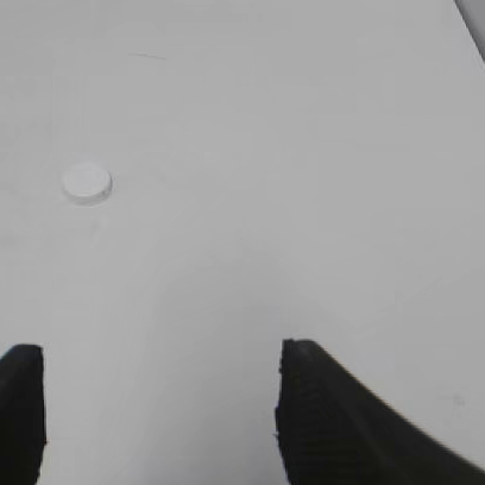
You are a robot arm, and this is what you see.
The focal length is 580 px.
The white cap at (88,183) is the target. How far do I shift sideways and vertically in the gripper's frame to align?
5.4 cm left; 6.1 cm down
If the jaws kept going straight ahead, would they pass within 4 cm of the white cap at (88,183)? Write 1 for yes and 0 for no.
0
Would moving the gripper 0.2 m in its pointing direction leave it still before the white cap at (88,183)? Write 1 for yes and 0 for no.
1
